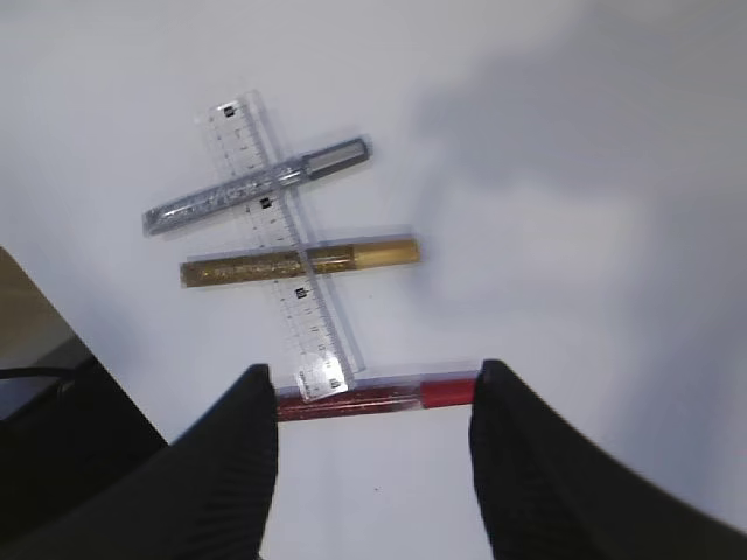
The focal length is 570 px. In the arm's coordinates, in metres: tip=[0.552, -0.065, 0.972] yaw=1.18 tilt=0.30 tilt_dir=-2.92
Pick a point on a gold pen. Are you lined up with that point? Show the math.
Gold pen: at (328, 259)
Spot straight below the gripper: (423, 243)
Error right in the image ≈ -0.049 m
Error up in the image ≈ -0.008 m
Image right, in the arm's axes = (cos(yaw), sin(yaw)) = (cos(1.18), sin(1.18)) = (0.381, 0.925)
Image up, in the arm's axes = (-sin(yaw), cos(yaw)) = (-0.925, 0.381)
Move = error right × image right + error up × image up = -0.049 × (0.381, 0.925) + (-0.008) × (-0.925, 0.381) = (-0.011, -0.048) m
Goal = tip + move = (0.552, -0.065) + (-0.011, -0.048) = (0.541, -0.113) m
Distance to move = √((-0.011)² + (-0.048)²) = 0.049 m
Lined up (within 0.02 m)? 0.049 ≥ 0.02, so no
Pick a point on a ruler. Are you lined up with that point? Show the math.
Ruler: at (242, 145)
Spot straight below the gripper: (423, 243)
Error right in the image ≈ -0.099 m
Error up in the image ≈ 0.050 m
Image right, in the arm's axes = (cos(yaw), sin(yaw)) = (cos(1.18), sin(1.18)) = (0.381, 0.925)
Image up, in the arm's axes = (-sin(yaw), cos(yaw)) = (-0.925, 0.381)
Move = error right × image right + error up × image up = -0.099 × (0.381, 0.925) + 0.050 × (-0.925, 0.381) = (-0.084, -0.073) m
Goal = tip + move = (0.552, -0.065) + (-0.084, -0.073) = (0.468, -0.138) m
Distance to move = √((-0.084)² + (-0.073)²) = 0.111 m
Lined up (within 0.02 m)? 0.111 ≥ 0.02, so no
